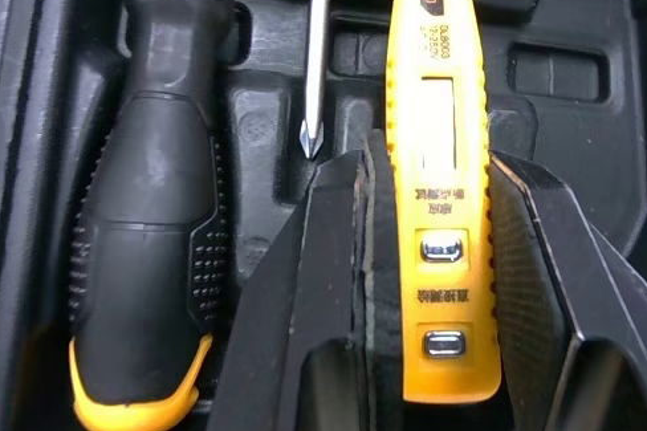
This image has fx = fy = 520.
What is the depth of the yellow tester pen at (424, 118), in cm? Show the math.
Real size ≈ 1.8 cm
Edge pixels: (386, 121), (487, 115)
Size in pixels = √((487 - 386)² + (121 - 115)²) = 101 px
Depth = focal length · real size / size in pixels = 520 · 1.8 / 101 = 9.3 cm
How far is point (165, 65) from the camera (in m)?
0.093
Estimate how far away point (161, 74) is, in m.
0.093
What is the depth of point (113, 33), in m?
0.100
